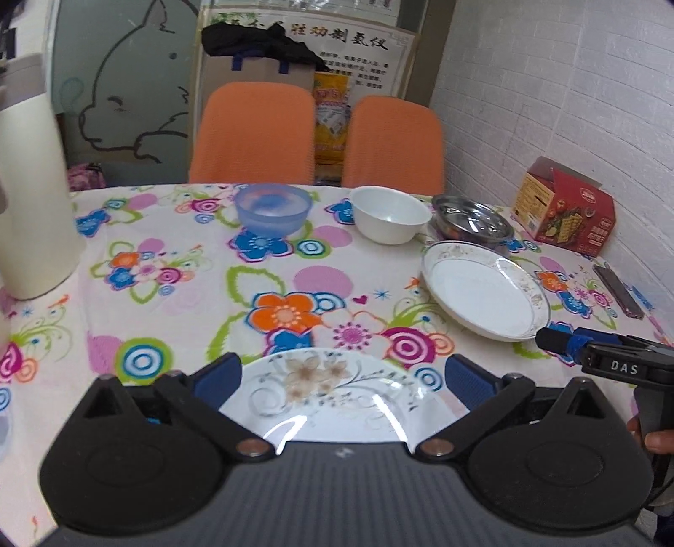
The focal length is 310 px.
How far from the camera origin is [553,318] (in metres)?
0.371

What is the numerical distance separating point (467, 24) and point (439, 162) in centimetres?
72.3

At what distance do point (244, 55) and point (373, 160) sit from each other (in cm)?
64.0

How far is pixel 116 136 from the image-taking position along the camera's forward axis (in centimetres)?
108.5

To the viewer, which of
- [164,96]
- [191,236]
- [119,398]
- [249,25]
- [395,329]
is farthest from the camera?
[164,96]

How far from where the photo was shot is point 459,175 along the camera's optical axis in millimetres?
1176

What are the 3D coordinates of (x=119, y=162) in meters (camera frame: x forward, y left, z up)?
(1.168, 1.134, 0.582)

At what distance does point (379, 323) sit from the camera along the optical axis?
12.17 inches

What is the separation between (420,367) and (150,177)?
1.568 meters

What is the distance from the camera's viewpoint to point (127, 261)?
30.3 centimetres

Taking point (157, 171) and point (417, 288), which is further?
point (157, 171)

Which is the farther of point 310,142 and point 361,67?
point 361,67

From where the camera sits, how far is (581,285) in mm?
467

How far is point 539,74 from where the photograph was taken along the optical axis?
694mm

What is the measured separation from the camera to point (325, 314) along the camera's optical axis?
30.6 centimetres

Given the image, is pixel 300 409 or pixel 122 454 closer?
pixel 122 454

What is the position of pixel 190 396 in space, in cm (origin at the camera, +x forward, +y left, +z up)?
(7.8, 4.5, -3.4)

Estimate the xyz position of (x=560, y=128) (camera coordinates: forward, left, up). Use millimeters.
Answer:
(677, -618, 439)

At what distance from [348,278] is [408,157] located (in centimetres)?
79.8

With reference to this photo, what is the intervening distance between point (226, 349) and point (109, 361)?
4.33 inches

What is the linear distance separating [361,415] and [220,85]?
1200 mm

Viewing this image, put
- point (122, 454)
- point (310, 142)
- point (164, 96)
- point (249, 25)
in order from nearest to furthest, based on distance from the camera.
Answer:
point (122, 454)
point (310, 142)
point (249, 25)
point (164, 96)

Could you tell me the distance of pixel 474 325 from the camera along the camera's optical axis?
292 millimetres
